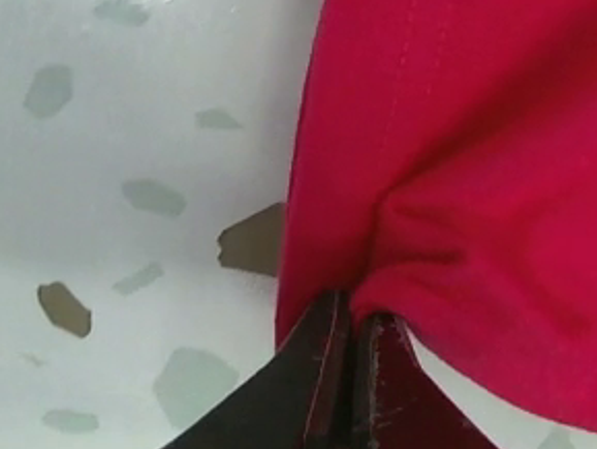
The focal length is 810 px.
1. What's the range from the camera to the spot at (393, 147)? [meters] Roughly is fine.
0.14
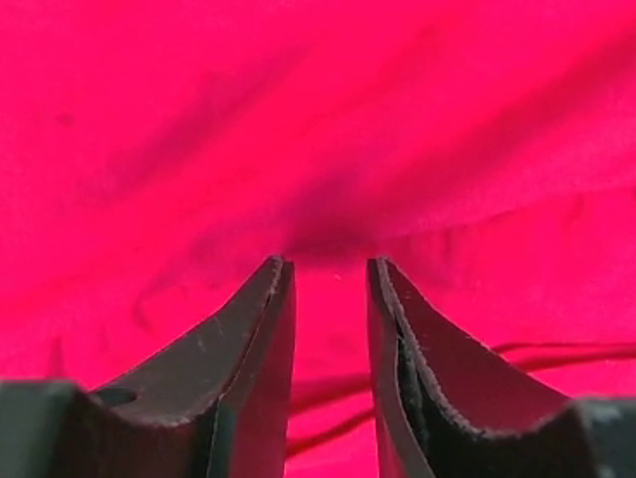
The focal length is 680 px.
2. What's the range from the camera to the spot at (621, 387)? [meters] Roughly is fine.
0.18
